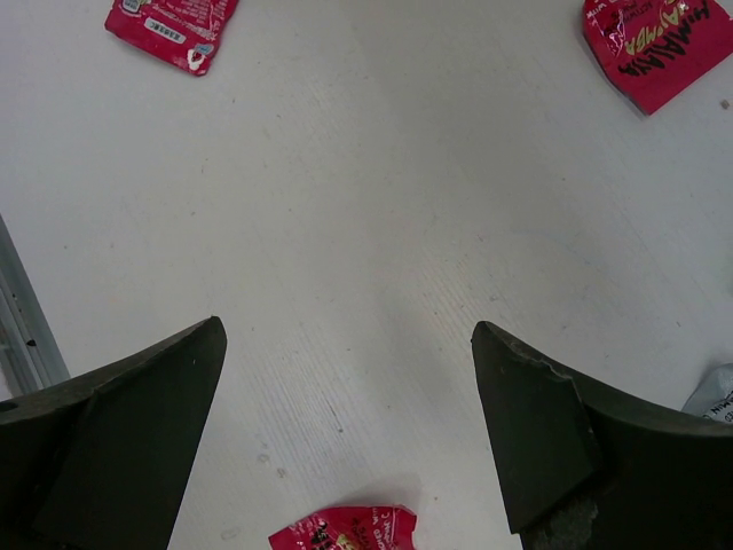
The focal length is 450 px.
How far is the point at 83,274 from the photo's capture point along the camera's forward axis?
1.072ft

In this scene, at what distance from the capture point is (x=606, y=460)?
6.9cm

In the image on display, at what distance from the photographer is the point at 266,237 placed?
0.315 meters

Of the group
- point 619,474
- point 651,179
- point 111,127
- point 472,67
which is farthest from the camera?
point 111,127

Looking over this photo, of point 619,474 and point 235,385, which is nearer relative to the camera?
point 619,474

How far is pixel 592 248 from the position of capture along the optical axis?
28.8cm

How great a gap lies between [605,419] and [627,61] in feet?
1.026

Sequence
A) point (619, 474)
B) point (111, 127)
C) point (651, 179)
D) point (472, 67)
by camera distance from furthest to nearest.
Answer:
point (111, 127), point (472, 67), point (651, 179), point (619, 474)

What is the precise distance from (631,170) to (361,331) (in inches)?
8.16

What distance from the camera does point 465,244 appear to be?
0.298 m

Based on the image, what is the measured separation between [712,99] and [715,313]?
14.1 cm

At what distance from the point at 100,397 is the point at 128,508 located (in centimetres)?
2.6

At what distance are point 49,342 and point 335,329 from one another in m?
0.211

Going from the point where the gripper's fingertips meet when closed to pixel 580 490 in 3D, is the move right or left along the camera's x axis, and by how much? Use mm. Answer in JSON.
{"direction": "right", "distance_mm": 44}

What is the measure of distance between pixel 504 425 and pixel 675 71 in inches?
11.73

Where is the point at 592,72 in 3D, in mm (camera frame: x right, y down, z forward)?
(154, -143, 303)

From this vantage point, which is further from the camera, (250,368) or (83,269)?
(83,269)

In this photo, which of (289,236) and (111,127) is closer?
(289,236)

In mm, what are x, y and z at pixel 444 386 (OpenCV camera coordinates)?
(50, 67, 288)

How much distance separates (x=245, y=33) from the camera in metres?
0.338

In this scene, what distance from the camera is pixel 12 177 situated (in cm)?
34.4

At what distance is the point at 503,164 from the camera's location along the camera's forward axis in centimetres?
30.2

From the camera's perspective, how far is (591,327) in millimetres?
282

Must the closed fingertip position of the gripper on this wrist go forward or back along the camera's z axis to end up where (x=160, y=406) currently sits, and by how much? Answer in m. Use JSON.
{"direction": "back", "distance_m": 0.045}

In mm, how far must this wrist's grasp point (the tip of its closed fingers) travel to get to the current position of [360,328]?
150

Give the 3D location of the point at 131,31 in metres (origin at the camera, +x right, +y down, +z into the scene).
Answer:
(-0.177, -0.188, 0.333)

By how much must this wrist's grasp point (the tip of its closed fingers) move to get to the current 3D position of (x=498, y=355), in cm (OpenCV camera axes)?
(4.3, 0.4, -2.5)
